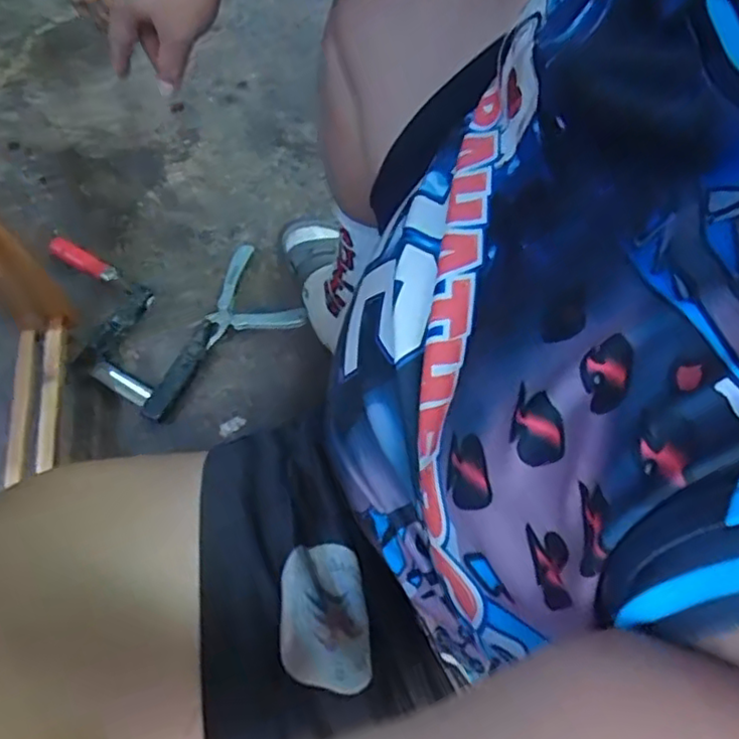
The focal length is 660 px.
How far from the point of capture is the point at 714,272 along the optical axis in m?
0.16

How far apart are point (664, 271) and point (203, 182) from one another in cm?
92.1

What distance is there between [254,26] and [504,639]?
3.681ft

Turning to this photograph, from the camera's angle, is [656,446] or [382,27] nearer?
[656,446]

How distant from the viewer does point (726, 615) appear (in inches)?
4.90

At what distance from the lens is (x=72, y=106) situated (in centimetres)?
102.7

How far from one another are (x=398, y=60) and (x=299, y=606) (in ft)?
1.44

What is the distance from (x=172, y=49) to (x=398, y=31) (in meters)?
0.19

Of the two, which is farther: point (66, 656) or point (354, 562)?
point (354, 562)

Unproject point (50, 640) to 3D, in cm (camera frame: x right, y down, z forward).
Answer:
(-15.2, 12.9, 31.6)

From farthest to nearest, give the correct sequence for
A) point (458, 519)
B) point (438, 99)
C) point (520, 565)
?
point (438, 99)
point (458, 519)
point (520, 565)

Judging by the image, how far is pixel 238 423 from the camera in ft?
2.85

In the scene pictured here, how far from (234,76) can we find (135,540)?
910 millimetres

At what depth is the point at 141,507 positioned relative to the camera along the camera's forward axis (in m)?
0.40

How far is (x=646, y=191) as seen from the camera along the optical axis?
0.20m

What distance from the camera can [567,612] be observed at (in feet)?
0.63

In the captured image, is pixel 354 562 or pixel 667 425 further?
pixel 354 562

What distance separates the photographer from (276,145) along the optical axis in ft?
3.34

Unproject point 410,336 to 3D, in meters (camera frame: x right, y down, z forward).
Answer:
(0.019, -0.015, 0.307)

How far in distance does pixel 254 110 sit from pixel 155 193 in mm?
216

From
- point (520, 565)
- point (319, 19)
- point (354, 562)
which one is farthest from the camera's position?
point (319, 19)

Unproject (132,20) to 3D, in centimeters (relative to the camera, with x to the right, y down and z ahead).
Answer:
(-20.1, -29.5, 56.1)

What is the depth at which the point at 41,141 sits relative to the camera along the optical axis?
1.02 m
